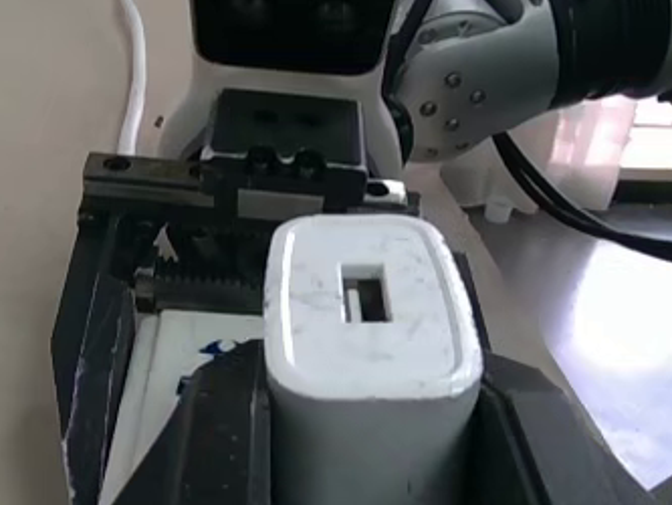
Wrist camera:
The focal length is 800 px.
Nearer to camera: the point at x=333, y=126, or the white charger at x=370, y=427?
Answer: The white charger at x=370, y=427.
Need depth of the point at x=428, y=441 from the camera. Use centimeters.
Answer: 8.2 cm.
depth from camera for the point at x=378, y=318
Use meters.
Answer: 0.096 m.
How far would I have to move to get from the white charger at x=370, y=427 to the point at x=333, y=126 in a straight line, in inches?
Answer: 4.6 in.
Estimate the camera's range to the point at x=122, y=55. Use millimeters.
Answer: 436 mm.
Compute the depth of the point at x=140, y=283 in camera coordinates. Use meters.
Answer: 0.182 m.
